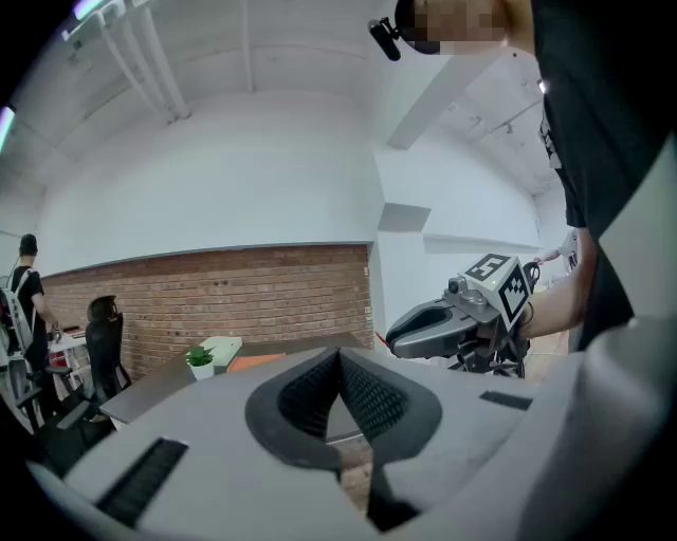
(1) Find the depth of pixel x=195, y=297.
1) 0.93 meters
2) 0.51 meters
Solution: 1)
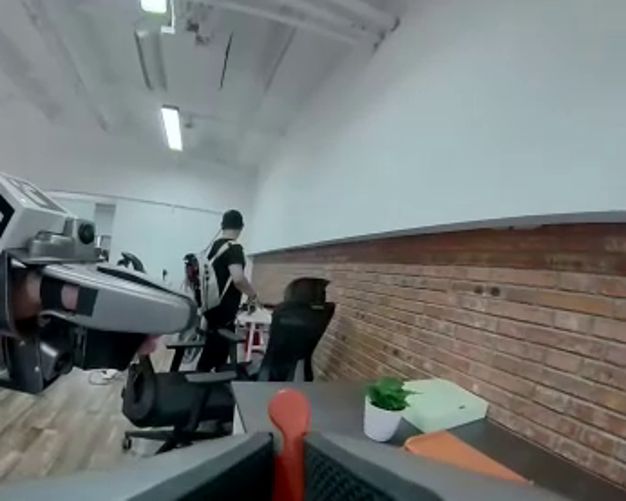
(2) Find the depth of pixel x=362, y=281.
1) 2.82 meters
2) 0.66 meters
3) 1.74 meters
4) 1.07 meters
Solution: 3)
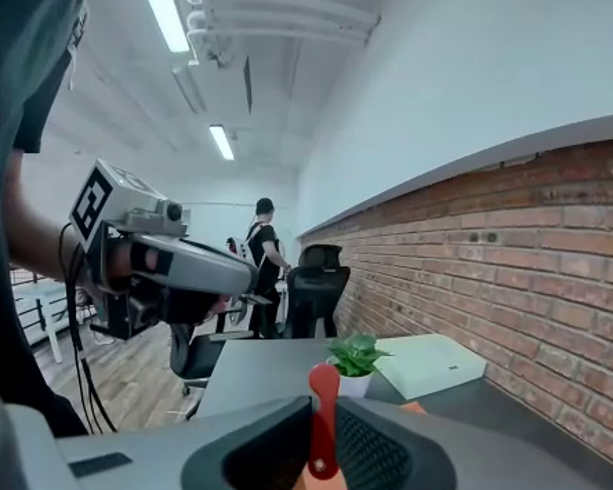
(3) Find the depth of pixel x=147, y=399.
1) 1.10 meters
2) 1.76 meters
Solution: 1)
